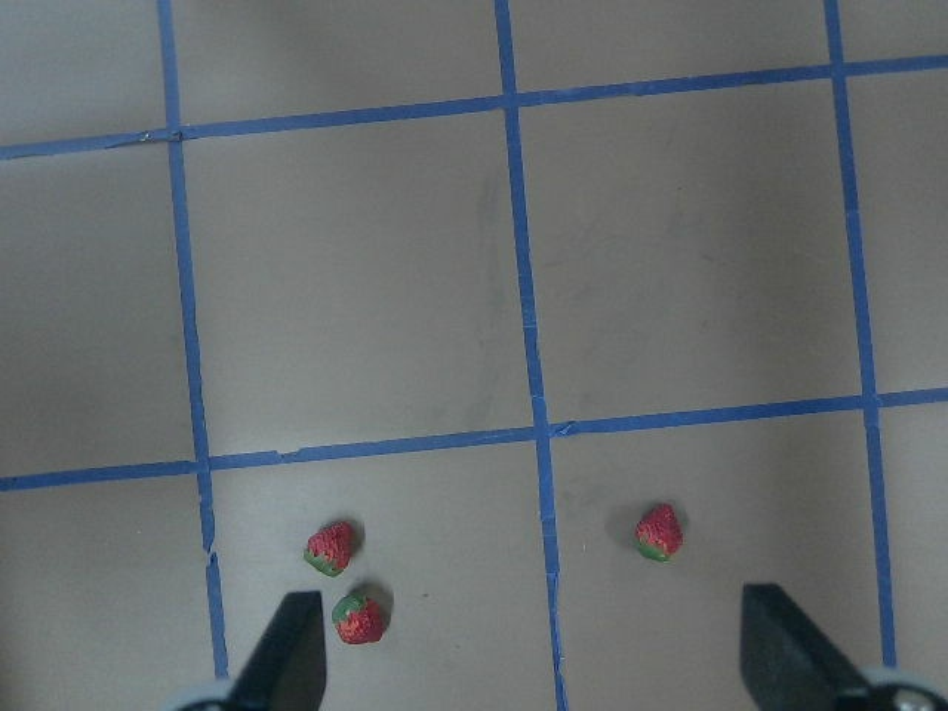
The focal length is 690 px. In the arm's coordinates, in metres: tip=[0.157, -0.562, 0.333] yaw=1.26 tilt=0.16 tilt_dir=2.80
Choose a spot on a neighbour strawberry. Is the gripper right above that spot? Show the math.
Neighbour strawberry: at (357, 615)
Spot straight below the gripper: (497, 465)
Offset right in the picture ≈ -0.097 m
Offset up in the picture ≈ -0.097 m
Picture right, in the arm's axes = (cos(yaw), sin(yaw)) = (cos(1.26), sin(1.26)) = (0.306, 0.952)
Picture up, in the arm's axes = (-sin(yaw), cos(yaw)) = (-0.952, 0.306)
Move = offset right * picture right + offset up * picture up = -0.097 * (0.306, 0.952) + (-0.097) * (-0.952, 0.306) = (0.063, -0.122) m
Target = tip + move = (0.157, -0.562) + (0.063, -0.122) = (0.220, -0.684) m
Length of the move = sqrt(0.063^2 + (-0.122)^2) = 0.137 m
Lined up (within 0.02 m)? 0.137 >= 0.02, so no
